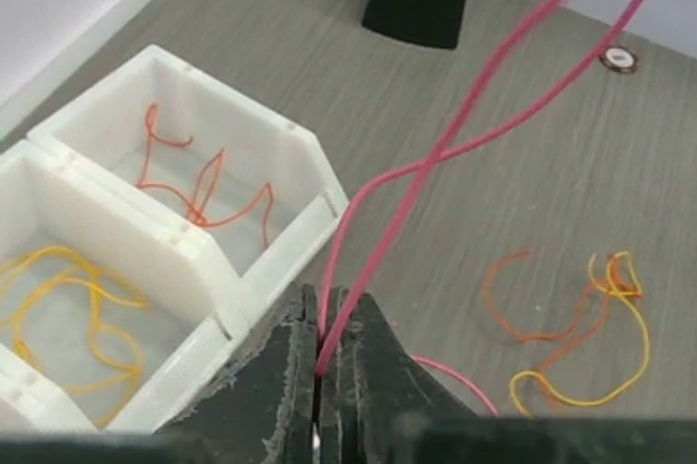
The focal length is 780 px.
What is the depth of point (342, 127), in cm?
65.0
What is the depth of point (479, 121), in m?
0.689
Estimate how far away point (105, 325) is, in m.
0.500
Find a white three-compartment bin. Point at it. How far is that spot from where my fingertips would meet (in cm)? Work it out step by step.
Where the fingertips would meet: pixel (329, 302), depth ≈ 14.9 cm
White three-compartment bin: pixel (163, 136), depth ≈ 60.1 cm
Forward = object depth - fingertip depth = 60.1 - 14.9 = 45.2 cm
Right of the fingertips ≈ -13.8 cm
Down from the fingertips ≈ -7.2 cm
Total distance = √(forward² + right² + down²) = √(45.2² + (-13.8)² + (-7.2)²) = 47.8 cm
